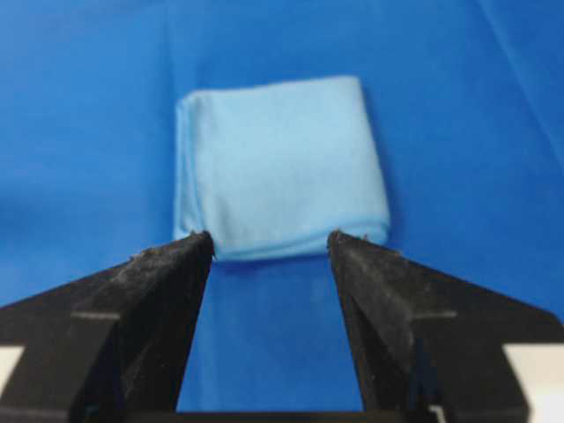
How much is the distance from point (57, 74) to the light blue towel at (282, 166)? Use cm. Answer in JSON. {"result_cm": 24.0}
Check whether the distance from the camera to the light blue towel at (282, 166) is below 80 centimeters. Answer in JSON. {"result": true}
How far does the camera sit from point (144, 200)? Use cm. Answer in JSON. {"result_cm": 42.6}
Point (270, 209) or point (531, 60), which one's closer? Answer in JSON. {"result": "point (270, 209)"}
Judge whether point (20, 265) lies more than 20 centimeters away from the camera. Answer in JSON. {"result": true}
How far would I have to move to get from point (144, 200) to point (20, 265) in a straight line? Use cm. Answer in JSON. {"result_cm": 9.8}
